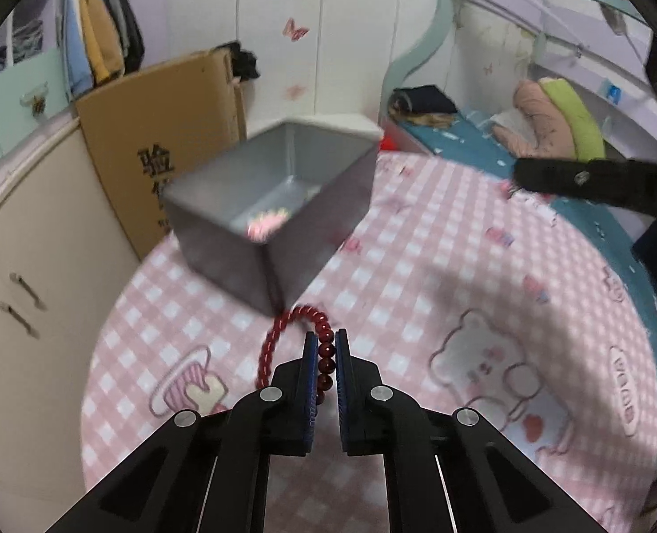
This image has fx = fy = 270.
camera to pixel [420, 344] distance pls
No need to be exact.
About 16 cm.
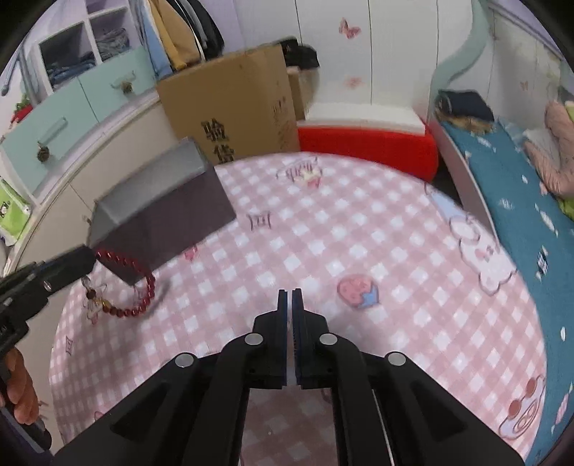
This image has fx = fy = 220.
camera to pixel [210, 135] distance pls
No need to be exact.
About 78 cm.
